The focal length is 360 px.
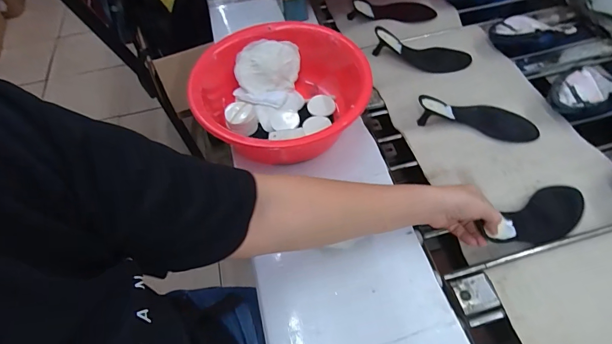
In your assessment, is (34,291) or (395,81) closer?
(34,291)

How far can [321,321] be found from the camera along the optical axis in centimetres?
45.8

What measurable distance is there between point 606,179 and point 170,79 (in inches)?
39.09

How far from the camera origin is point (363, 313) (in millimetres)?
460

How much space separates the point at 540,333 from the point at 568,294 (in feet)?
0.234

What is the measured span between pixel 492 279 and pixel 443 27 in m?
0.616

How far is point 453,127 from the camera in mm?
664

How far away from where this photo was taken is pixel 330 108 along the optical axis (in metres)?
0.624

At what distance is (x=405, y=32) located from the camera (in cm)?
85.0

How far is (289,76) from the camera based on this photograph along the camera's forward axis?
68.0 cm

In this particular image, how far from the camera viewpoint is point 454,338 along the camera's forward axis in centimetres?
44.1

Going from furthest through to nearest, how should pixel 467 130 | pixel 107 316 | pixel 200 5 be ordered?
pixel 200 5
pixel 467 130
pixel 107 316

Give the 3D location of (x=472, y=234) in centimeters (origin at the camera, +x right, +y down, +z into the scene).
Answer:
(24.2, 8.9, 51.5)

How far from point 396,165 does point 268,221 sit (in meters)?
0.338

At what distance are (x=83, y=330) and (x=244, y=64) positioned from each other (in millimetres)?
526

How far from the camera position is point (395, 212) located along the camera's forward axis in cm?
43.6

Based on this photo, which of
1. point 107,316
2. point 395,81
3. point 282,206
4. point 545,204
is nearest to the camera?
point 107,316

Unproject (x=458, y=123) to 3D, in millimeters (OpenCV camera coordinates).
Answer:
(290, -92, 665)

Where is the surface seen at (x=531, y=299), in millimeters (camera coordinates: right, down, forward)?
(310, 174, 489)

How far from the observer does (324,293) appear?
1.558 feet

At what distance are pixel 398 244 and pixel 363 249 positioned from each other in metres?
0.050

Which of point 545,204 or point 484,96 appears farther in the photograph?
point 484,96
